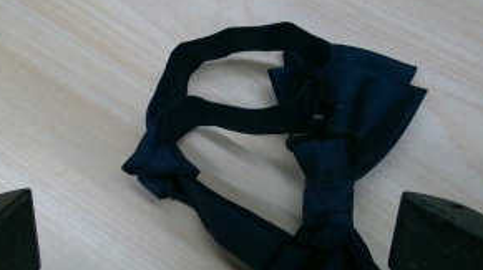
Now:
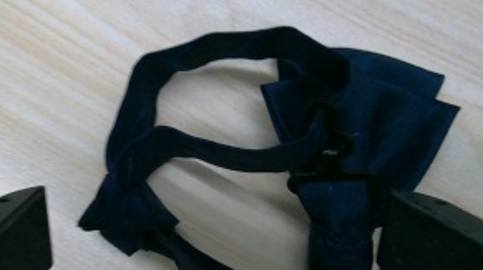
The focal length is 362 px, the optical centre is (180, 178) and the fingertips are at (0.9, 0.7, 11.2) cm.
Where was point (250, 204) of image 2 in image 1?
[258, 166]
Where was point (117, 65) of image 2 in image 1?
[158, 56]
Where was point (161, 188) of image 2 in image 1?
[187, 150]
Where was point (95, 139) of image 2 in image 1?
[138, 113]
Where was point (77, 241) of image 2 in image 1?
[117, 190]
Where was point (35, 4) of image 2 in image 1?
[99, 9]
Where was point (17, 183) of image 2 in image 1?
[75, 144]
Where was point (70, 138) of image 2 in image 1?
[119, 110]
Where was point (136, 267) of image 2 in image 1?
[163, 214]
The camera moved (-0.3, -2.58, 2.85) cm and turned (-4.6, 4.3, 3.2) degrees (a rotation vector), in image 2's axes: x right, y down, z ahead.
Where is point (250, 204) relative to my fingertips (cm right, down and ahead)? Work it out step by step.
Same point in image 1: (258, 166)
Lens distortion: small
Corrected for the turn = (258, 166) rotated by (4.6, -4.3, -3.2) degrees = (229, 134)
Shift in y = 134 - 204 = -70 px
Pixels from centre = 134 - 178 = -44 px
Depth = (focal length * move down - pixels from centre * move ahead) / shift = (362 * (-2.58) - (-44) * 2.85) / (-70) = (-933.96 - (-125.4)) / (-70) = -808.56 / (-70) = 11.6 cm
Right of the camera = (x - centre x) * depth / focal length = (250 - 180) * 11.6 / 362 = 2.2 cm
Down from the camera = (y - centre y) * depth / focal length = (204 - 178) * 11.6 / 362 = 0.8 cm
Offset = (right, down, depth) - fingertips = (2.2, 0.8, 11.6) - (0.9, 0.7, 11.2) = (1.3, 0.1, 0.4) cm
If I closed now, would that point be between the fingertips? yes
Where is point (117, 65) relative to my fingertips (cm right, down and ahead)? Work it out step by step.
Same point in image 1: (158, 56)
Lens distortion: small
Corrected for the turn = (158, 56) rotated by (4.6, -4.3, -3.2) degrees = (122, 24)
Shift in y = 24 - 65 = -41 px
Pixels from centre = 24 - 178 = -154 px
Depth = (focal length * move down - pixels from centre * move ahead) / shift = (362 * (-2.58) - (-154) * 2.85) / (-41) = (-933.96 - (-438.9)) / (-41) = -495.06 / (-41) = 12.1 cm
Right of the camera = (x - centre x) * depth / focal length = (117 - 180) * 12.1 / 362 = -2.1 cm
Down from the camera = (y - centre y) * depth / focal length = (65 - 178) * 12.1 / 362 = -3.8 cm
Offset = (right, down, depth) - fingertips = (-2.1, -3.8, 12.1) - (0.9, 0.7, 11.2) = (-3.0, -4.5, 0.9) cm
If I closed now, would that point be between the fingertips? no
